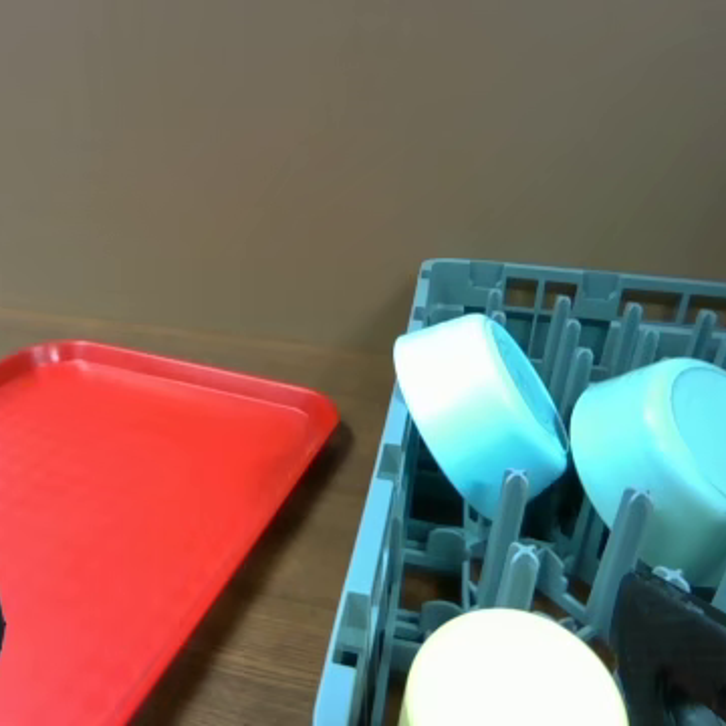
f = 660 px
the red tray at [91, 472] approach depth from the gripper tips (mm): 296
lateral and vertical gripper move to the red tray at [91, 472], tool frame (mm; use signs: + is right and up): [-144, -179]
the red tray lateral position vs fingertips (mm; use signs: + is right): -144
